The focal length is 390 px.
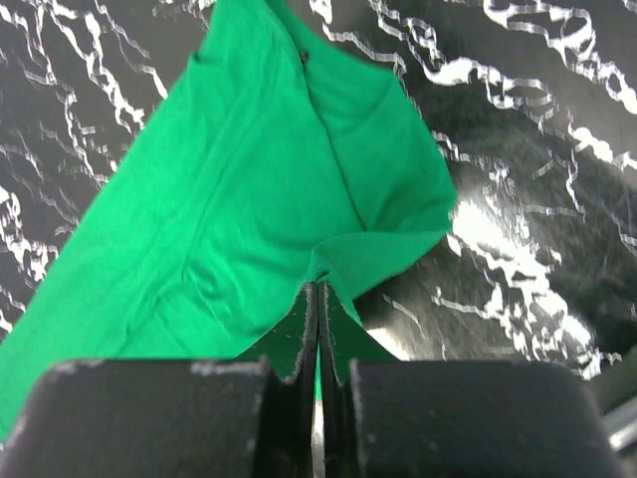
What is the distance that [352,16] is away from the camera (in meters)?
0.297

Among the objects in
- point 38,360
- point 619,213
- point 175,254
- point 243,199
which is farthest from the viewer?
point 38,360

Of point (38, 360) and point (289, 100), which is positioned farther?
point (38, 360)

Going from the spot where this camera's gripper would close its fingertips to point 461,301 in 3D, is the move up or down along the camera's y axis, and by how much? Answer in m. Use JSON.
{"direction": "down", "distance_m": 0.026}

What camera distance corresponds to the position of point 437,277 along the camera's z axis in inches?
12.19

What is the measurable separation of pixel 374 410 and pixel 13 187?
0.530m

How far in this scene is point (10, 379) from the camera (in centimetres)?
46.9

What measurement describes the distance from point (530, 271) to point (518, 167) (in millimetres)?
77

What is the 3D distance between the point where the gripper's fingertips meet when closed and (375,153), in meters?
0.181

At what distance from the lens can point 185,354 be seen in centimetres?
38.9

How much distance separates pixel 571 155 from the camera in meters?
0.270

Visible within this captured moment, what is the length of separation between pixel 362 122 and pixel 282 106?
0.068 meters

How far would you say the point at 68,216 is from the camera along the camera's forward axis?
16.14 inches

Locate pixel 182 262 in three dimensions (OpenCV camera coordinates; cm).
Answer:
(-13.1, 1.8, 36.5)

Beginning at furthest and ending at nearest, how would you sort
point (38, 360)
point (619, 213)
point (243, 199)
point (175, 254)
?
point (38, 360) > point (175, 254) > point (243, 199) > point (619, 213)

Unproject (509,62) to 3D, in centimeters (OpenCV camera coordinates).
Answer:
(13.1, -12.7, 27.2)

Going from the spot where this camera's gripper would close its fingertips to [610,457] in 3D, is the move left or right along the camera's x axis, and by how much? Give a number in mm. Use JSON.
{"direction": "right", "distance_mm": 24}

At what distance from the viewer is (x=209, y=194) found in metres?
0.349

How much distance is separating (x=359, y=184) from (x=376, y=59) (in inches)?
3.78

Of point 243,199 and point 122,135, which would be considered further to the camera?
point 122,135

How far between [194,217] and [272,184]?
0.083 meters

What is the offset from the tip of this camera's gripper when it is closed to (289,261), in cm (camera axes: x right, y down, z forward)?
(-2.7, -0.4, 18.8)

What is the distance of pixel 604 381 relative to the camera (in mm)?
298

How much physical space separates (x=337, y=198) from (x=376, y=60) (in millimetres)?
110

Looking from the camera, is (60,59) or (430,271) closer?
(430,271)

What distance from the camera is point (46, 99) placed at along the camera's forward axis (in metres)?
0.395

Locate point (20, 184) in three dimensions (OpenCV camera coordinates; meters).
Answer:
(-0.332, -0.064, 0.423)
